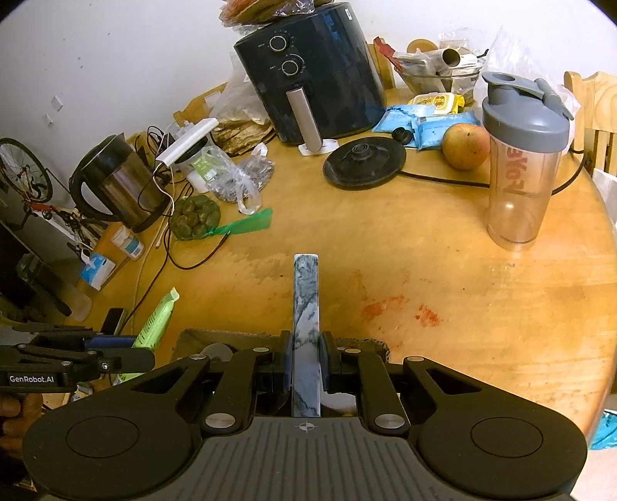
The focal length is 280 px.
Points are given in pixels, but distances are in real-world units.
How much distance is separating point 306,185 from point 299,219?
8.6 centimetres

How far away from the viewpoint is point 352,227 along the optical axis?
1.326 feet

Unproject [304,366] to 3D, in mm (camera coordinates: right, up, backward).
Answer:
(-1, -41, -114)

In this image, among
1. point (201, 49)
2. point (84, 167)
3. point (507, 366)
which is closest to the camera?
point (507, 366)

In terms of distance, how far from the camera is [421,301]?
0.302 metres

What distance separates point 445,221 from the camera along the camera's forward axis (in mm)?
347

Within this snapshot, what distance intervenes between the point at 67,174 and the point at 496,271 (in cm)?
229.8

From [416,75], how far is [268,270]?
473 millimetres

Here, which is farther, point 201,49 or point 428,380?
point 201,49

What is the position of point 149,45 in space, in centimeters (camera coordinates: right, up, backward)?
(-58.9, 84.2, -72.4)

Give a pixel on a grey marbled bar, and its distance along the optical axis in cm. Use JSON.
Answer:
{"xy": [307, 308], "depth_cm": 12.6}

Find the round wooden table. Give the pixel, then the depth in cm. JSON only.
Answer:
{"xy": [444, 270], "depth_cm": 31.1}

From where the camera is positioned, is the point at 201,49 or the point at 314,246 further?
the point at 201,49

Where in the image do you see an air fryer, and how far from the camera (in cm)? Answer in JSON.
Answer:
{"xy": [312, 77], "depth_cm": 45.5}

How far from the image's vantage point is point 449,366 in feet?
0.819

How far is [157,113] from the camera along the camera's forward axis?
3.234 ft

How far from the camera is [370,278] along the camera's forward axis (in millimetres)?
345

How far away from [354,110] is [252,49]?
0.237 meters

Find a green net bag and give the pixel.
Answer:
(195, 216)

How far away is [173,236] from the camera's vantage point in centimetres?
59.1

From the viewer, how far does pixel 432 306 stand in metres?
0.293
